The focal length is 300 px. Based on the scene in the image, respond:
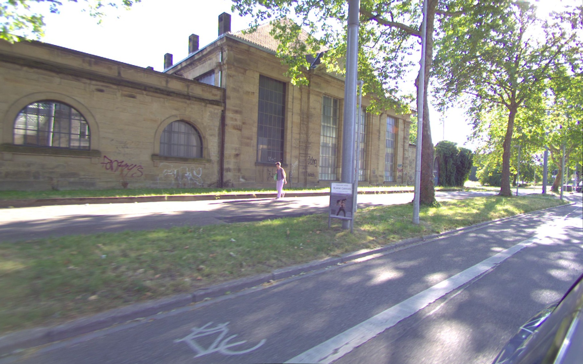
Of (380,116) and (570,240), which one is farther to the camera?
(380,116)

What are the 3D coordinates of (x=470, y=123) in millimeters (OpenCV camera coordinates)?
(16049, -4663, 26480)

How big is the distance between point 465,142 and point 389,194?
33803 millimetres

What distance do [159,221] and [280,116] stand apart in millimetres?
13396

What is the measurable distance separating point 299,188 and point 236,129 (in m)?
4.82

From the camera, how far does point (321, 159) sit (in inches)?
893

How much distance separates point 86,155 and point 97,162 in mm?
468

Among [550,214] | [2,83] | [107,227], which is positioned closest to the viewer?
[107,227]

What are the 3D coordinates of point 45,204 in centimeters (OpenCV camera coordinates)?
(-708, 73, 882)

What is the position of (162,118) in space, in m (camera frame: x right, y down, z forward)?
(-6.00, -2.75, 14.42)

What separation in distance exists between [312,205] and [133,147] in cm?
842

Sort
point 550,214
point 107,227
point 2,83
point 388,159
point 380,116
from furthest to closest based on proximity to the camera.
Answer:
point 388,159 → point 380,116 → point 550,214 → point 2,83 → point 107,227

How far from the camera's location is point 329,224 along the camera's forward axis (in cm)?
809

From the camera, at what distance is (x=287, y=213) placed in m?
10.0

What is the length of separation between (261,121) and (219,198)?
7457 mm

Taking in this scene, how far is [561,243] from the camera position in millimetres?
7274

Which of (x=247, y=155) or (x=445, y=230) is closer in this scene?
(x=445, y=230)

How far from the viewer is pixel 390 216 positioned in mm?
9934

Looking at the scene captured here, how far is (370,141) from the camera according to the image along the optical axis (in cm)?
2636

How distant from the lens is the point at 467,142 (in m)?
46.9

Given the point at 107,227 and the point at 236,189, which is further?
the point at 236,189

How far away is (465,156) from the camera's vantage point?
40827 millimetres

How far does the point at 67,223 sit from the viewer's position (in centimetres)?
681
